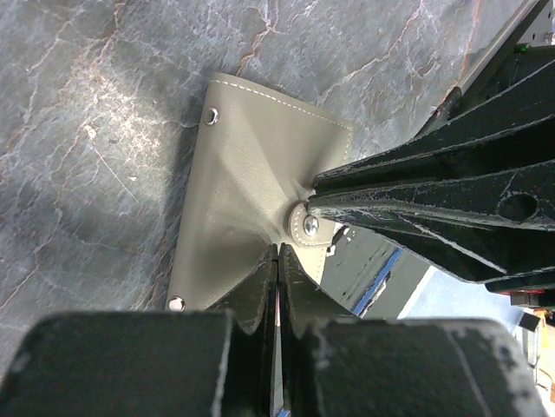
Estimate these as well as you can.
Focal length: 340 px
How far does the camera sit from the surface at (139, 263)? The camera is 5.2 inches from the surface at (139, 263).
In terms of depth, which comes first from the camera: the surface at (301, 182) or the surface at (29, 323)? That's the surface at (29, 323).
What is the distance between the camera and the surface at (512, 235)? Its depth is about 4.9 inches.
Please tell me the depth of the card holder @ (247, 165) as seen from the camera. Roughly 5.2 inches from the viewpoint.
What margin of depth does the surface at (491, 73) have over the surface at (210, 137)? Close to 6.2 inches.
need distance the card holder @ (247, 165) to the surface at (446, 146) approx 2.8 inches
